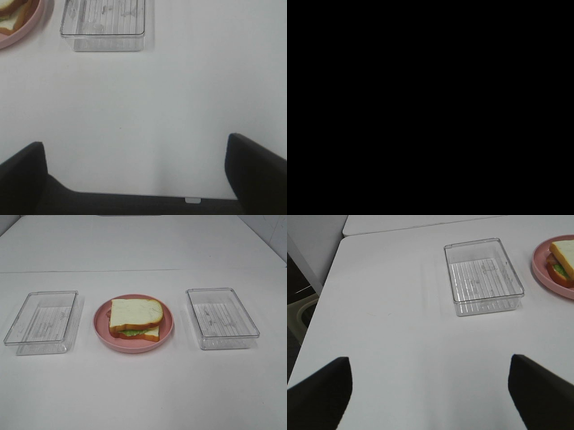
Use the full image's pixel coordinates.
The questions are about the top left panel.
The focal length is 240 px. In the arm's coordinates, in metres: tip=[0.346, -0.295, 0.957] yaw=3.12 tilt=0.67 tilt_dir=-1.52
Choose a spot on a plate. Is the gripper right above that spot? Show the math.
Plate: pixel (10, 40)
Spot straight below the gripper: (136, 164)
Offset right in the image ≈ -0.210 m
Offset up in the image ≈ 0.200 m
Image right, in the arm's axes = (cos(yaw), sin(yaw)) = (cos(3.12), sin(3.12)) = (-1.000, 0.022)
Image up, in the arm's axes = (-sin(yaw), cos(yaw)) = (-0.022, -1.000)
Move = offset right × image right + offset up × image up = -0.210 × (-1.000, 0.022) + 0.200 × (-0.022, -1.000) = (0.206, -0.205) m
New position = tip + move = (0.346, -0.295) + (0.206, -0.205) = (0.552, -0.500) m
Distance to move = √(0.206² + (-0.205)²) = 0.291 m
Lined up (within 0.02 m)? 0.291 ≥ 0.02, so no
